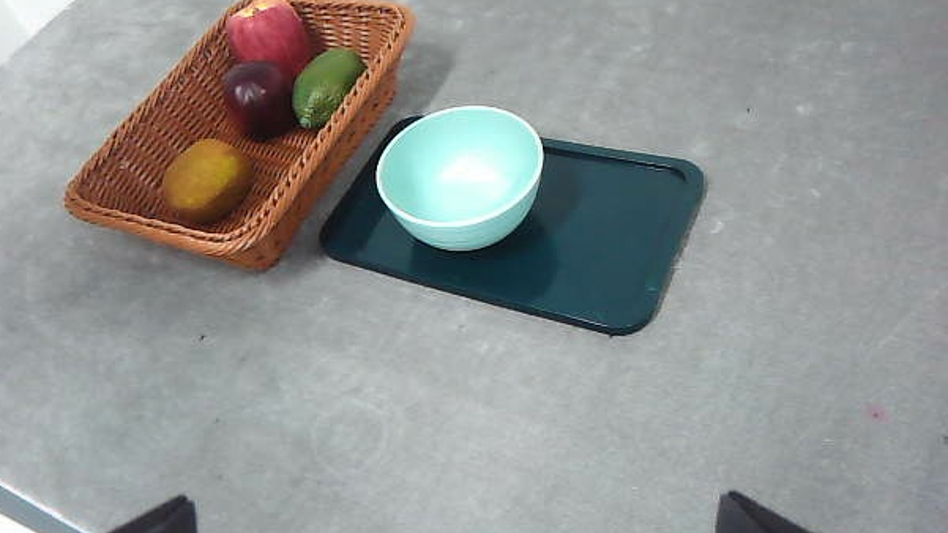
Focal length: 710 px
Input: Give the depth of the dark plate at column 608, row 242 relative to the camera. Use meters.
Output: 0.514
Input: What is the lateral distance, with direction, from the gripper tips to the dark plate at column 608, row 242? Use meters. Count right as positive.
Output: 0.110
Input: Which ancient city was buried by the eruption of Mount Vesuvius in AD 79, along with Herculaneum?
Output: Pompeii
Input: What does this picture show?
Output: A gray surface holds a woven basket with several fruit-like items beside a bowl resting on a dark rectangular tray.
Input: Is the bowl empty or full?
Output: Empty
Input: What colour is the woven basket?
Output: The woven basket is orange-brown.
